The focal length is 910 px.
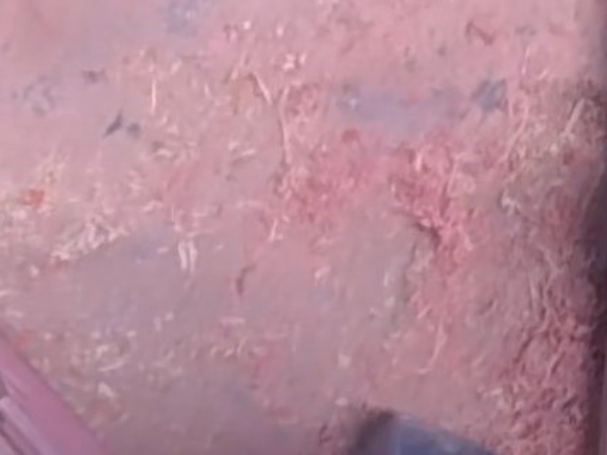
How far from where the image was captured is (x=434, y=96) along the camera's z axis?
73.5 cm

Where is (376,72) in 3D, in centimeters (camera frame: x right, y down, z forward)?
(6.2, -12.8, 75.2)

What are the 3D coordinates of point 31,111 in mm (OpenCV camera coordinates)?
(-226, -97, 807)

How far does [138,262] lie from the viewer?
0.76 metres

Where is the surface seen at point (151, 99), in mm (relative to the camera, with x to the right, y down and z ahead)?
(-123, -106, 782)

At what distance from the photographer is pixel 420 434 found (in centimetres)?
62.0

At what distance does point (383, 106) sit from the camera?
0.75m

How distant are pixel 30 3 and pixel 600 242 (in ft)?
1.73

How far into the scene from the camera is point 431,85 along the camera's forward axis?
738 mm

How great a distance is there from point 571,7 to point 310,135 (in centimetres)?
23.6

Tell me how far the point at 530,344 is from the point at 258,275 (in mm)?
224

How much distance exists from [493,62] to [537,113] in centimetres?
5.6

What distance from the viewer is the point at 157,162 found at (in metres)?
0.77

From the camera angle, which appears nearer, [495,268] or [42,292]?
[495,268]

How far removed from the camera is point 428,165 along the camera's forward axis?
0.71 metres

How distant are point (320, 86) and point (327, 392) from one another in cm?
25.0

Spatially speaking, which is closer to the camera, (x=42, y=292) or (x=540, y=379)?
(x=540, y=379)

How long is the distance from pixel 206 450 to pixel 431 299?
0.21 meters

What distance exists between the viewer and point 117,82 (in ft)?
2.60

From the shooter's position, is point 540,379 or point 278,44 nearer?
point 540,379

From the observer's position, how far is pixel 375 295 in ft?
2.37
